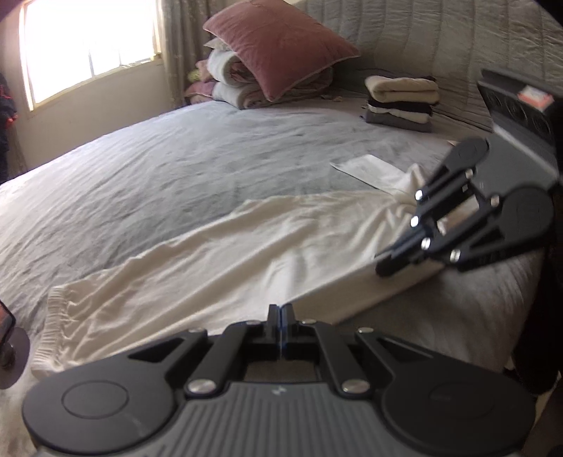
Query: How much further away from here is the spot at pixel (450,119) than the bed @ (183,168)?
Result: around 19.9 cm
Query: Looking at this photo, what's the depth of the long white garment @ (225,253)?
Result: around 25.2 cm
Query: I'd like to know how much farther the pink pillow @ (277,46) is than the spot at pixel (232,342) from where the camera is.
Result: around 67.8 cm
